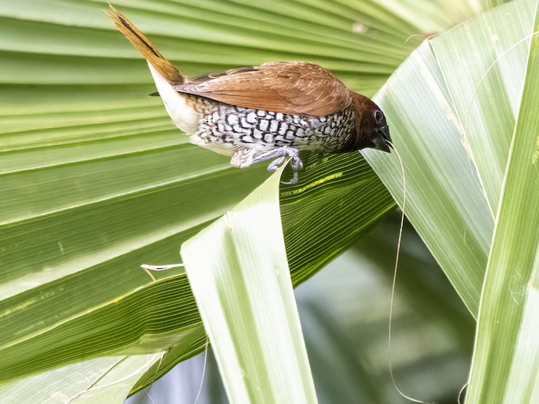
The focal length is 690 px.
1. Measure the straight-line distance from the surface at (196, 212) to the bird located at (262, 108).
4.3 centimeters
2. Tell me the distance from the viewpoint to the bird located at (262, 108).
21.4 centimeters
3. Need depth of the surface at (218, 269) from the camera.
13.9 centimeters
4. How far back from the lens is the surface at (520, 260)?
14.2 centimeters
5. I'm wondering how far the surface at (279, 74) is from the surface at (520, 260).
10.1 centimeters
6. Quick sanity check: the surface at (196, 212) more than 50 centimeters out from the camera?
nope
